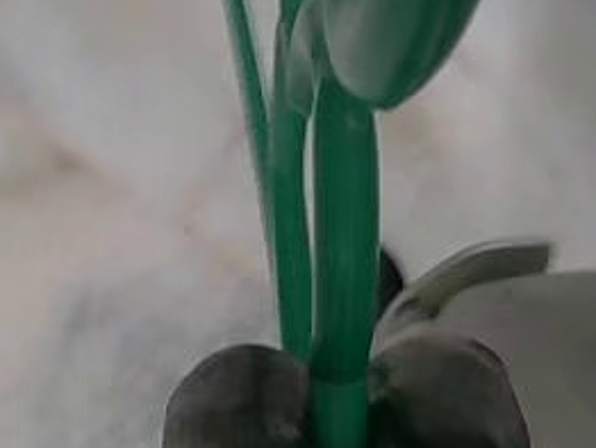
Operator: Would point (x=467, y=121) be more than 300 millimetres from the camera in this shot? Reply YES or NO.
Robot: YES
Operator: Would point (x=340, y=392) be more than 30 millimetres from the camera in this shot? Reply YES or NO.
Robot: YES
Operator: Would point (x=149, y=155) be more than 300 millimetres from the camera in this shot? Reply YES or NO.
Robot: YES
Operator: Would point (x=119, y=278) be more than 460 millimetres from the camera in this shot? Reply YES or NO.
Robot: YES
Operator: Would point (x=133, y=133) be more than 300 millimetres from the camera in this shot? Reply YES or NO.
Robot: YES
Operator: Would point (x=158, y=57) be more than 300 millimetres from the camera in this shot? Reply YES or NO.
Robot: YES
